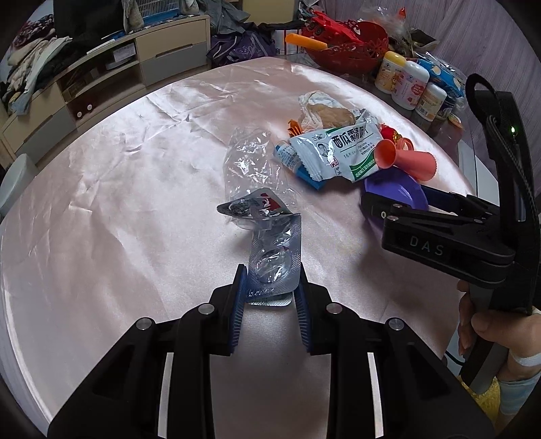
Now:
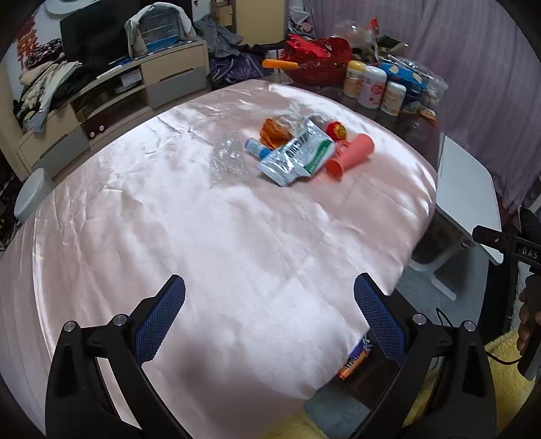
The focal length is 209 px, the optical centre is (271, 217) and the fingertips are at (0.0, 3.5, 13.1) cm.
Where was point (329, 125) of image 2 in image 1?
[383, 127]
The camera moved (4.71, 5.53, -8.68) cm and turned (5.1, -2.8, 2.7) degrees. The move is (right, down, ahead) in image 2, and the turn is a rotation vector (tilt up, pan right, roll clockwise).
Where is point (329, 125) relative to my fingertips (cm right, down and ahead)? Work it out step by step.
In image 1: (383, 127)
Lens distortion: too large to triangulate
Depth ≈ 29.6 cm
Right of the camera ≈ 9.1 cm
Down from the camera ≈ -14.5 cm
From the fingertips = (right, down, depth) − fingertips = (9.1, -14.5, 29.6) − (0.0, 3.5, 13.1) = (9.1, -18.0, 16.5) cm
Between the fingers? no
